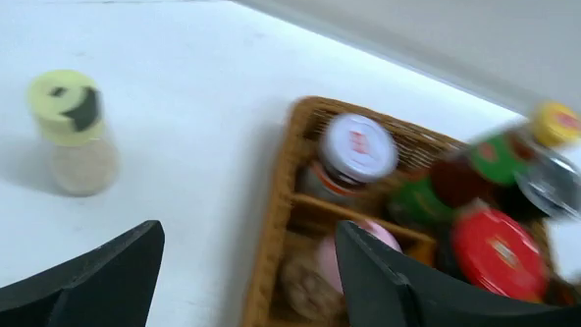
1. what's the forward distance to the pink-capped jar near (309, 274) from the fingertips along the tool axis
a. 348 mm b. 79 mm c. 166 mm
b
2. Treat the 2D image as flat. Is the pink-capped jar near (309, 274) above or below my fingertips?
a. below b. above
a
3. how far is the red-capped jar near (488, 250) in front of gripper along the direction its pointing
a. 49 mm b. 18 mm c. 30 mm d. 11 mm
a
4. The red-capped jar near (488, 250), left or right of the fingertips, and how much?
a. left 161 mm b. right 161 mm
b
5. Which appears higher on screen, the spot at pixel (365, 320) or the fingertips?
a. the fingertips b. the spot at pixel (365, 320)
a
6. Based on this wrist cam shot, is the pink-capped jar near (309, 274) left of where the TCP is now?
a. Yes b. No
b
